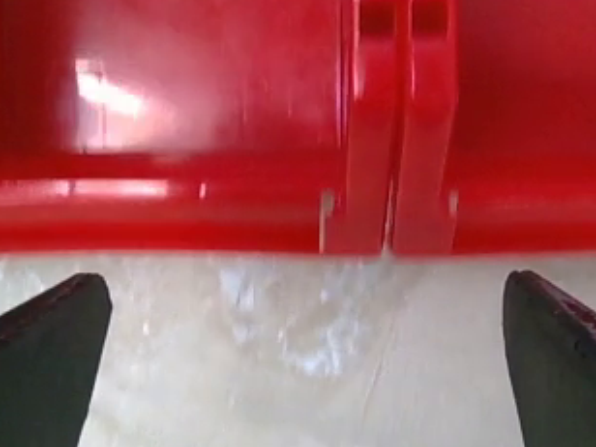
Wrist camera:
Of the pair the spot at (x=500, y=376) and the spot at (x=57, y=374), the one farther out is the spot at (x=500, y=376).
Looking at the spot at (x=519, y=438) and the spot at (x=469, y=165), the camera sits closer to the spot at (x=469, y=165).
The Euclidean distance from the spot at (x=341, y=331) to the spot at (x=469, y=165) measures seven centimetres.
Along the camera's viewing axis, the spot at (x=496, y=389) is twenty-three centimetres out.
From the viewpoint of this photo, the spot at (x=564, y=126) is twenty-one centimetres away.
The spot at (x=341, y=331) lies at roughly twenty-three centimetres from the camera.
The distance separating the spot at (x=500, y=376) and the spot at (x=57, y=374) is roughly fifteen centimetres.
